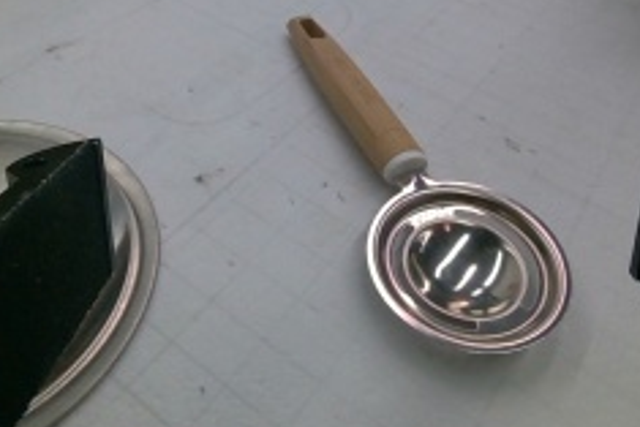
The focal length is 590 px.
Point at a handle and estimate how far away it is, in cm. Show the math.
Pixel: (388, 142)
Opposite edges: (336, 112), (371, 86)
Size in the image = √((371 − 336)² + (112 − 86)²) = 44 px
True size ≈ 2.0 cm
Distance = focal length × true size / size in the image = 590 × 2.0 / 44 = 26.8 cm
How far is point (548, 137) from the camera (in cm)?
28.9
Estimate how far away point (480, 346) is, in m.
0.19
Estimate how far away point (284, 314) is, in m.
0.21
